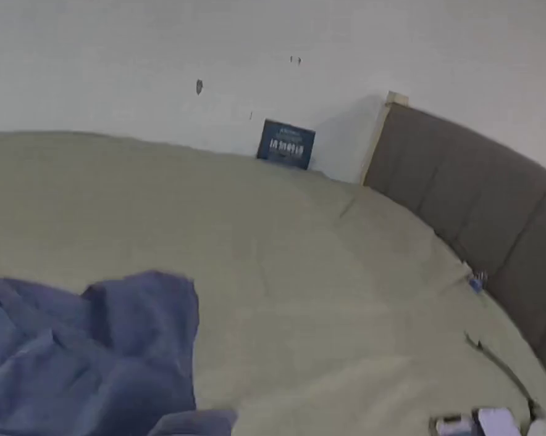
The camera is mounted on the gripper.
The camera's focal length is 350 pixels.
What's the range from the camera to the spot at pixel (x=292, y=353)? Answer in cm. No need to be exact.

about 32 centimetres

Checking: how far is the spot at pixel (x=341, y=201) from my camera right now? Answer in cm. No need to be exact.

about 85 centimetres

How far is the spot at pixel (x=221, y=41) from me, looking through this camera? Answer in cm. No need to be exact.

about 101 centimetres

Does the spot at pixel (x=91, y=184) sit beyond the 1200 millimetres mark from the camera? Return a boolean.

false

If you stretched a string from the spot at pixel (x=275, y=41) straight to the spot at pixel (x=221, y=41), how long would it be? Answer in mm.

about 165 millimetres

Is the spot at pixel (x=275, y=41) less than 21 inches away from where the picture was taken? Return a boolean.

false

